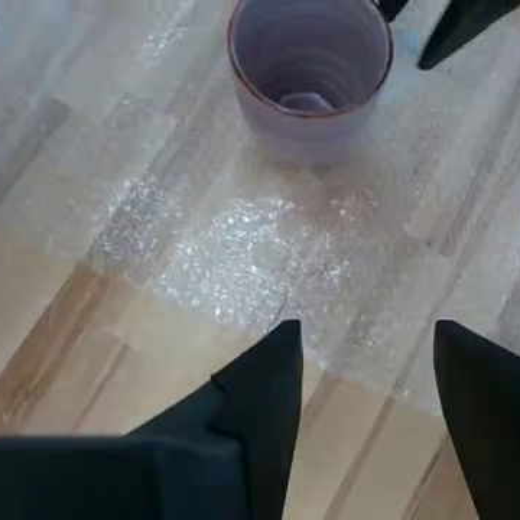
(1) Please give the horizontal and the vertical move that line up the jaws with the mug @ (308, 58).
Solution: 2.6 cm to the left and 7.8 cm up.
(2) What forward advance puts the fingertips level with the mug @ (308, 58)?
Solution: 24.1 cm.
